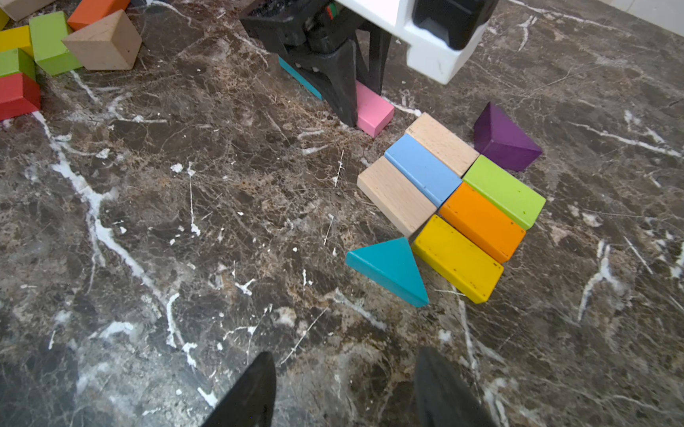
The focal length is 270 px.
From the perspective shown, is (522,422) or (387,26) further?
(522,422)

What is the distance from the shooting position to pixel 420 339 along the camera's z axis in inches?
7.08

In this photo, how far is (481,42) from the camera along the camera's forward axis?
29.8cm

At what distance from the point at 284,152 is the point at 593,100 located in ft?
1.053

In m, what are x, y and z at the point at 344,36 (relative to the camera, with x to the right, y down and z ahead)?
(0.002, -0.103, 0.166)

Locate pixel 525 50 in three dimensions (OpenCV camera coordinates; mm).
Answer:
(209, -173, 296)

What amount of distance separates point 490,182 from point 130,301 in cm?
27.5

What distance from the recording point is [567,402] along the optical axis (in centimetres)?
16.9

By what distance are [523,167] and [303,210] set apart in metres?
0.191

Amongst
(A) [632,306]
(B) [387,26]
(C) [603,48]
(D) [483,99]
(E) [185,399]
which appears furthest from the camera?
(C) [603,48]

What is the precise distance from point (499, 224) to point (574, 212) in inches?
3.17

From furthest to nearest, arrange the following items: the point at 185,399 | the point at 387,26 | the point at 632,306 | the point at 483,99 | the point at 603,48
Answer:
the point at 603,48 > the point at 483,99 > the point at 632,306 > the point at 185,399 > the point at 387,26

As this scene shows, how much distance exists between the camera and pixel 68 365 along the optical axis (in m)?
0.168

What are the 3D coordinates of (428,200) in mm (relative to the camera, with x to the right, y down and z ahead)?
(67, -10, 204)

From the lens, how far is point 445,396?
7.1 centimetres

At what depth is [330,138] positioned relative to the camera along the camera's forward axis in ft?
0.784

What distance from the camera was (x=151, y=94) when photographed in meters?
0.249

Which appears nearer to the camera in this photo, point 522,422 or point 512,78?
point 522,422

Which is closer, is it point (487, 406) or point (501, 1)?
point (487, 406)

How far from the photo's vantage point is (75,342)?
0.173m

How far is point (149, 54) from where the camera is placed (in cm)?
26.8

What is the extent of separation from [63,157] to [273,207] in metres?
0.178

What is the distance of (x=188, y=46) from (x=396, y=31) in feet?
0.799
